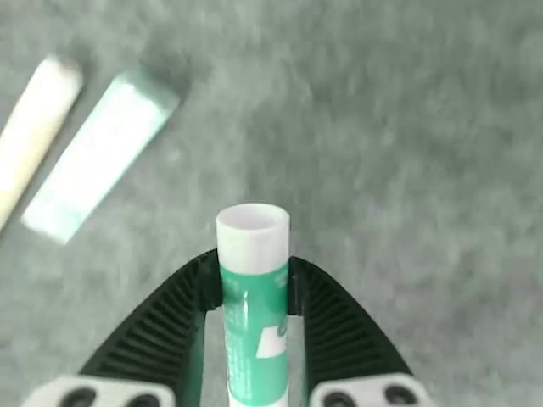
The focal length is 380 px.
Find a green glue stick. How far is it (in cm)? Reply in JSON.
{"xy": [260, 318], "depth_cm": 11.9}
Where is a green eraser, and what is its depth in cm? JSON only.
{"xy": [137, 105], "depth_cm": 12.9}
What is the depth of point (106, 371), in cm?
8.1
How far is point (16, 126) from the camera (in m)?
0.133
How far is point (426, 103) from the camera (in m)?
0.121
